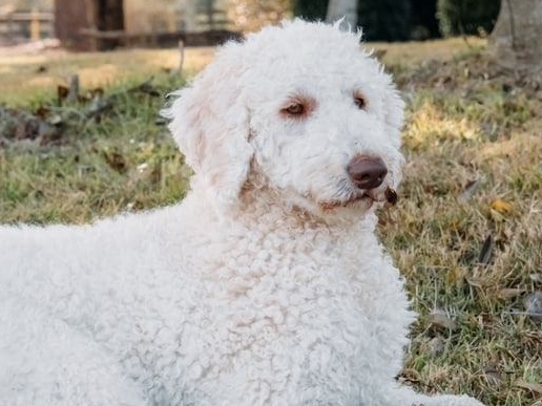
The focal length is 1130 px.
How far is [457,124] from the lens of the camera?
22.4 ft

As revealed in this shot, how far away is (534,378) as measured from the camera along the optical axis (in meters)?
4.09

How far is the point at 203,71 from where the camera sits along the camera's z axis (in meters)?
3.63

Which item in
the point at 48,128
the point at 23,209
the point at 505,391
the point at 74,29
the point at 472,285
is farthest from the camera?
the point at 74,29

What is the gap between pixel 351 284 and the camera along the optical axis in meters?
3.46

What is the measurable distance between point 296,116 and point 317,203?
0.94 feet

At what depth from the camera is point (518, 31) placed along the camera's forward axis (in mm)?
8276

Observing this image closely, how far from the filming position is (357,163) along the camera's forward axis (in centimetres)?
315

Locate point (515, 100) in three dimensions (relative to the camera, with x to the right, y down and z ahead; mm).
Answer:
(1566, -659, 7259)

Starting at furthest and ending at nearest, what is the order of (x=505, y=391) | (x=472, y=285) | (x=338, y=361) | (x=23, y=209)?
(x=23, y=209) > (x=472, y=285) > (x=505, y=391) > (x=338, y=361)

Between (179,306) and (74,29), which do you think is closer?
(179,306)

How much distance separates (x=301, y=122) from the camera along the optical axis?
132 inches

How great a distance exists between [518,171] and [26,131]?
3502mm

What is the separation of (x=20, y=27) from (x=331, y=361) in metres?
28.7

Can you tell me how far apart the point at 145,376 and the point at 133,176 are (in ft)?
9.50

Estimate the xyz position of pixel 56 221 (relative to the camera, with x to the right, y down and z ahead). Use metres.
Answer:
(-1.10, 0.10, 5.78)

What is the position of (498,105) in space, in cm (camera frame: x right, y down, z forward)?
(143, -61, 711)

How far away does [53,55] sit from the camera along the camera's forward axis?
686 inches

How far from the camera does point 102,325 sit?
3.49m

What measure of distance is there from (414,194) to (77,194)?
1.80m

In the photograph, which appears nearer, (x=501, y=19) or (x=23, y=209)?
(x=23, y=209)

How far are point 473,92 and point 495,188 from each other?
2.10 meters
